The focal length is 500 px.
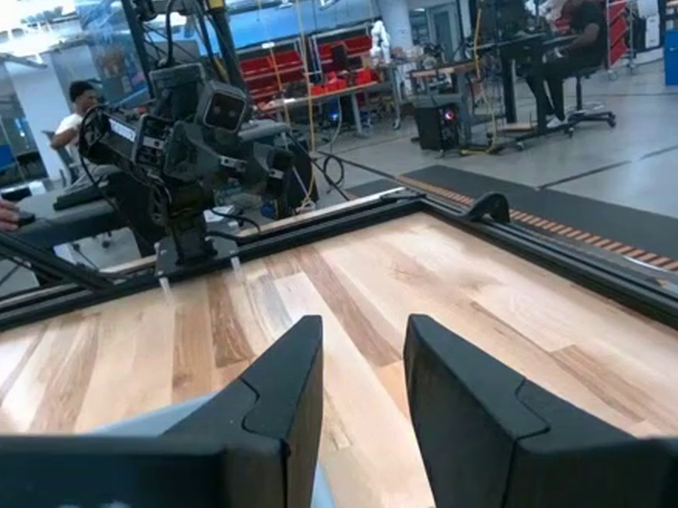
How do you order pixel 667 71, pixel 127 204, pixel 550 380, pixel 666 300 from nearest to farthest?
pixel 550 380
pixel 666 300
pixel 127 204
pixel 667 71

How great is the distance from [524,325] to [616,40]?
19.263 feet

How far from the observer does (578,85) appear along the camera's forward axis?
5104 mm

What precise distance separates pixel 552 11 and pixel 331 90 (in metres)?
2.171

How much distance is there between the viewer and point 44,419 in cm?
44.1

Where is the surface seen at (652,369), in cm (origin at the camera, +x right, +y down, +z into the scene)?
(22.6, 8.3, 36.8)

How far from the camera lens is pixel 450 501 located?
7.9cm

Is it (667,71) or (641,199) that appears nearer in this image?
(641,199)

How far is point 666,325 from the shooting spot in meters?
0.414

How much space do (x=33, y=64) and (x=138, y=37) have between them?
13.387 ft

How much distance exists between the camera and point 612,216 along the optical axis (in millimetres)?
3137

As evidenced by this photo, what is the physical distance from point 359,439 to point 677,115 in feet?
19.108

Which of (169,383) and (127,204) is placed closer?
(169,383)

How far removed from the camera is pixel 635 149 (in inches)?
166.95

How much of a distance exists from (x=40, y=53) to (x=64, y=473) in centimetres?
523.5

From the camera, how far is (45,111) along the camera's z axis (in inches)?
169.60

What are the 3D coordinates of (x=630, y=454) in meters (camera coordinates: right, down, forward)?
(0.023, 0.016, 0.040)

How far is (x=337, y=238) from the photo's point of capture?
0.763m

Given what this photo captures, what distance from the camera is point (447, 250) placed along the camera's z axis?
63.9 centimetres

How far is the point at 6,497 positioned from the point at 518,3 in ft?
18.050

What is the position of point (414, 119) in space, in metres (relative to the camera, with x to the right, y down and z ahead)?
(0.810, -1.448, 5.410)

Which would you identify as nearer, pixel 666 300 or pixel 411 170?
pixel 666 300

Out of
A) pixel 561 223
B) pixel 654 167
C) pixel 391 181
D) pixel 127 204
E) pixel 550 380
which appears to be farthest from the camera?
pixel 391 181
